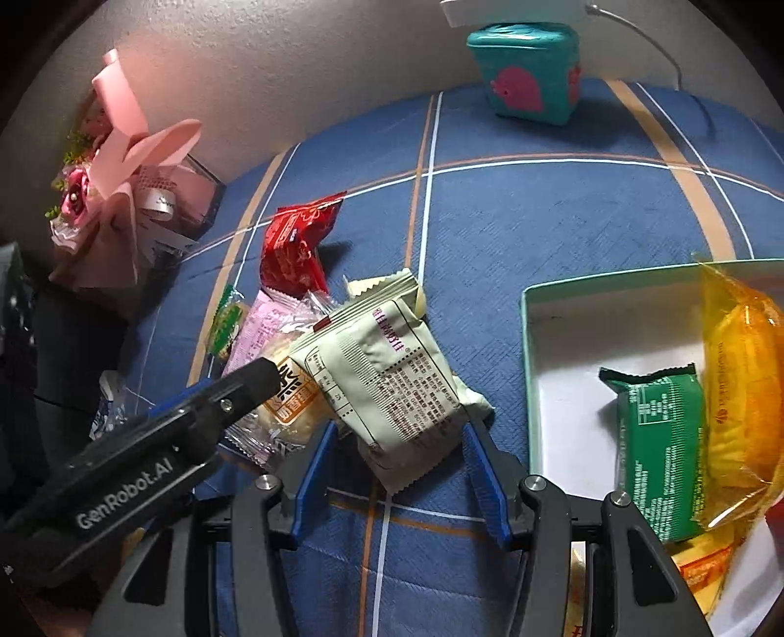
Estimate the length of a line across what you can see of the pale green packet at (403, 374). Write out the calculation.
Physical span ~ 4.6 cm
Endpoints: (341, 419), (439, 349)
Apparent span = sqrt((439 - 341)**2 + (419 - 349)**2) = 120 px
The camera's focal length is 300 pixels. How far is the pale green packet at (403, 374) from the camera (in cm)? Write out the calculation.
Depth = focal length * physical span / apparent span = 300 * 4.6 / 120 = 11.5 cm
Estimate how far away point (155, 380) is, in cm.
30.9
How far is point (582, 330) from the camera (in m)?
0.126
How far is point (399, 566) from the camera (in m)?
0.129
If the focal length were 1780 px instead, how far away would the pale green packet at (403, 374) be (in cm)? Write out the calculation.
Depth = focal length * physical span / apparent span = 1780 * 4.6 / 120 = 68.2 cm
